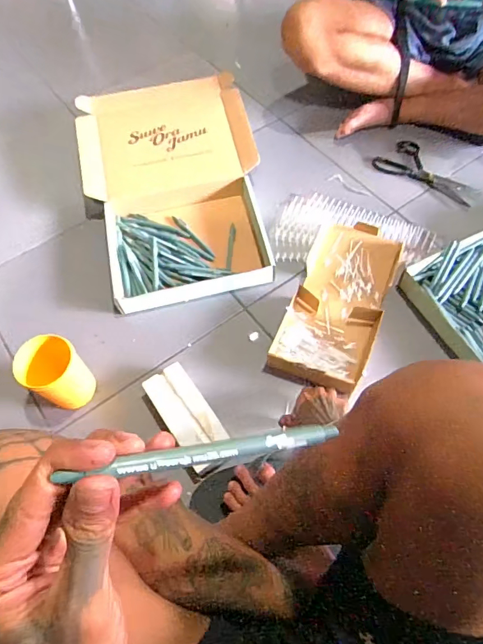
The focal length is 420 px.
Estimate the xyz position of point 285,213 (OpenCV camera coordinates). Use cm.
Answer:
(9.6, -23.5, 92.4)

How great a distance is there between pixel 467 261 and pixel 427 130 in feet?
1.26

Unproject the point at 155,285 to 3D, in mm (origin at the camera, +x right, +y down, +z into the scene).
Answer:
(-163, -69, 813)

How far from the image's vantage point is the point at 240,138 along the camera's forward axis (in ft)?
3.04

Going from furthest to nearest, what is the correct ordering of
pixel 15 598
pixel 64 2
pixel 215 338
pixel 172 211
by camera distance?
pixel 64 2
pixel 172 211
pixel 215 338
pixel 15 598

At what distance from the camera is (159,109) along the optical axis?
98.3cm

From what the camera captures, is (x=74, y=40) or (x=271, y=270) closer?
(x=271, y=270)

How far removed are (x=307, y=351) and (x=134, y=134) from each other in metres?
0.62

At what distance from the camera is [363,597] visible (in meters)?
0.37

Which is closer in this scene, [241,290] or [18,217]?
[241,290]

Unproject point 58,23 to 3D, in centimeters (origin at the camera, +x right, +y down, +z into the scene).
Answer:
(-57.7, -94.3, 139.6)

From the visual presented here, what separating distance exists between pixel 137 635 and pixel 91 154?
89.8cm

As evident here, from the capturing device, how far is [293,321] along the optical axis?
765mm

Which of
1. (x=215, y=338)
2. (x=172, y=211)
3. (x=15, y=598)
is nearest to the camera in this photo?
(x=15, y=598)

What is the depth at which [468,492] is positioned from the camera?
0.985 feet

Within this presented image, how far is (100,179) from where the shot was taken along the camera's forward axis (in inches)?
35.87

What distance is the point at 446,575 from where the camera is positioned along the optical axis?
1.048 feet

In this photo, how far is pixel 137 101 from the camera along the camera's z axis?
1.00 meters

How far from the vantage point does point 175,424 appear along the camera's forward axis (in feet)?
2.19

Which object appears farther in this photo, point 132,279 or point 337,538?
point 132,279

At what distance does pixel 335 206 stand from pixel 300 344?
0.35 m

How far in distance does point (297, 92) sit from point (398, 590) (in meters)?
1.04

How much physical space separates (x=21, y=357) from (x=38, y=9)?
4.212 ft
